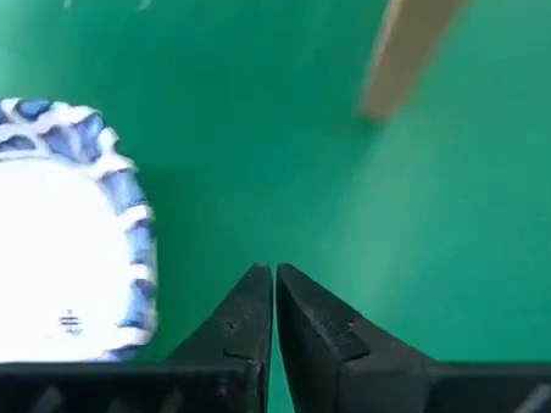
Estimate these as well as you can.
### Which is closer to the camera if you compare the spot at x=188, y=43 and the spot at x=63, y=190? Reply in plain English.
In the comparison between the spot at x=188, y=43 and the spot at x=63, y=190, the closer to the camera is the spot at x=63, y=190.

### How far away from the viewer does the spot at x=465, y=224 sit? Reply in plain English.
From the lens, the spot at x=465, y=224 is about 20.8 cm away.

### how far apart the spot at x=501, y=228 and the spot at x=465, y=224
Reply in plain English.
A string stretched from the spot at x=501, y=228 to the spot at x=465, y=224 would measure 1.7 cm.

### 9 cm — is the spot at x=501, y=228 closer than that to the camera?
No.

